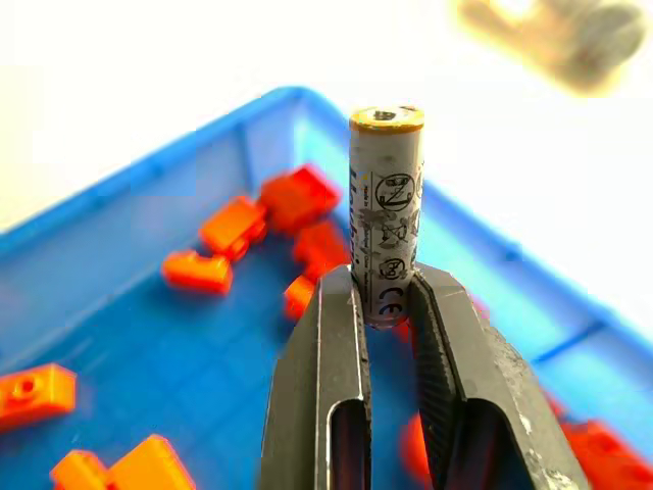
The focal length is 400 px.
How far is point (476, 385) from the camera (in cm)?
5.9
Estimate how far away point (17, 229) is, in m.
0.154
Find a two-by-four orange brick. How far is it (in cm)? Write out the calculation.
Pixel: (39, 393)
Endpoints: (28, 369), (42, 419)
Size in the image = √((42 - 28)² + (419 - 369)²) = 52 px
Physical size ≈ 2.2 cm
Depth = focal length · physical size / size in the image = 400 · 2.2 / 52 = 16.9 cm
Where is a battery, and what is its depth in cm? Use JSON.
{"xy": [386, 157], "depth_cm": 7.3}
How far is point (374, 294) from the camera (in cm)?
8.9
